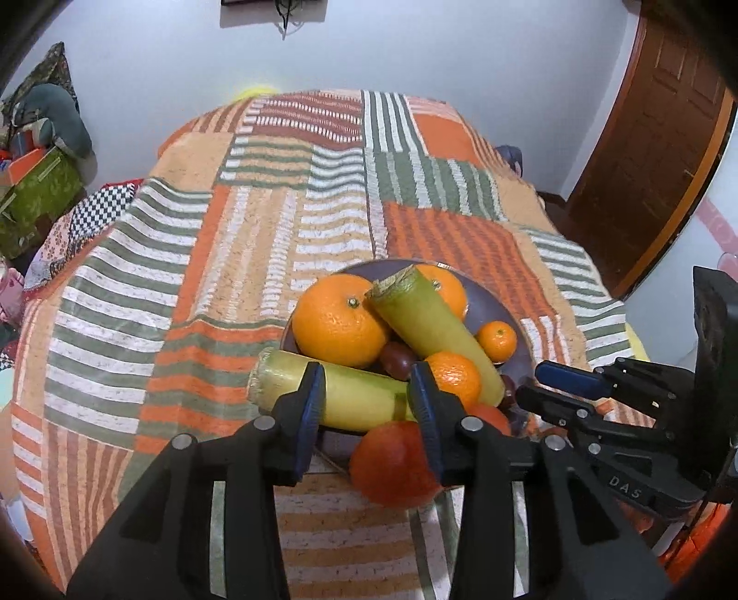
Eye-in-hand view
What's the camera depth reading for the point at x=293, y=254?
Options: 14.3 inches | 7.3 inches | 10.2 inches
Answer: 10.2 inches
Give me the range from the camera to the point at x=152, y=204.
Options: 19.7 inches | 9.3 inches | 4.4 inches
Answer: 9.3 inches
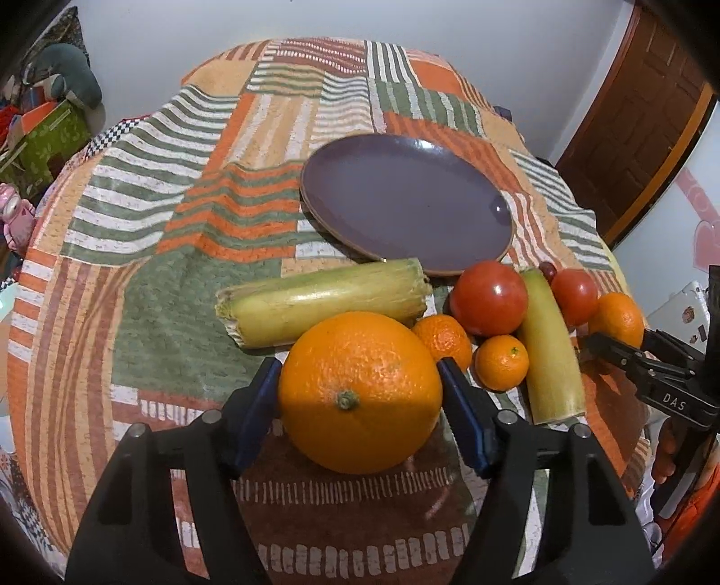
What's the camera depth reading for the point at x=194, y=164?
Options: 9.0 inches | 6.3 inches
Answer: 9.0 inches
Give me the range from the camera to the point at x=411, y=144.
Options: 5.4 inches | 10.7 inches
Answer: 10.7 inches
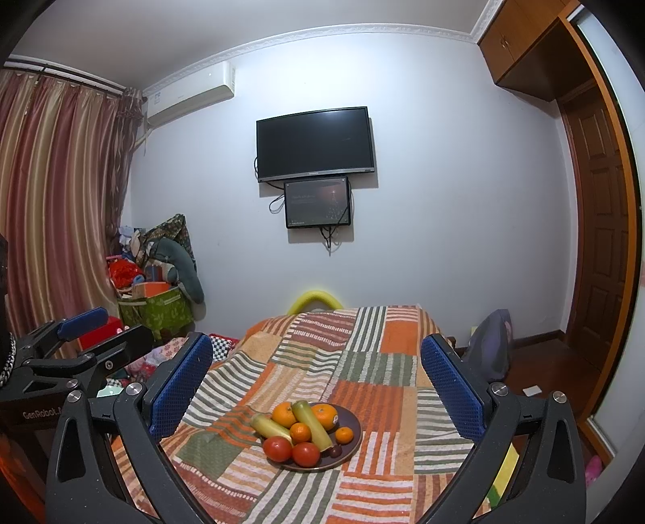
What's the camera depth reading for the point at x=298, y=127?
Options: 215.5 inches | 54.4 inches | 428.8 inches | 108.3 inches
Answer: 54.4 inches
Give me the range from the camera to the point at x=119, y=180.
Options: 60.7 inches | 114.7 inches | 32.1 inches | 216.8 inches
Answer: 60.7 inches
